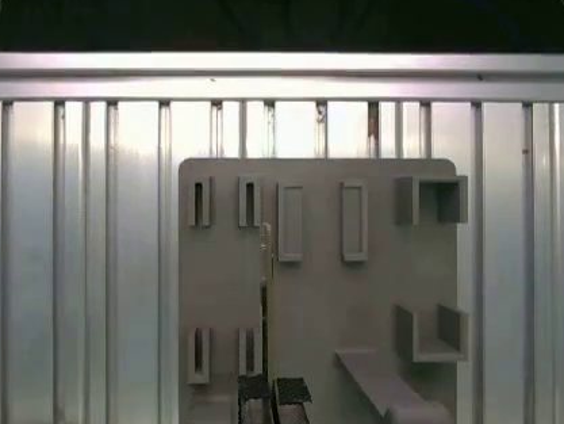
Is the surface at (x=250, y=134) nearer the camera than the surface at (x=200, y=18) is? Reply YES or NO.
YES
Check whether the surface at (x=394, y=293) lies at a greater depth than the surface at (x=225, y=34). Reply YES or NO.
NO
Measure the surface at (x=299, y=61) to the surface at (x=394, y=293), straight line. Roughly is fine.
Around 7 in
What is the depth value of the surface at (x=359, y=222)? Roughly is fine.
Around 16 in
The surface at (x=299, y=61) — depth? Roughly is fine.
Around 16 in
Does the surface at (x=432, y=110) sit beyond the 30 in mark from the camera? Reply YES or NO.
NO
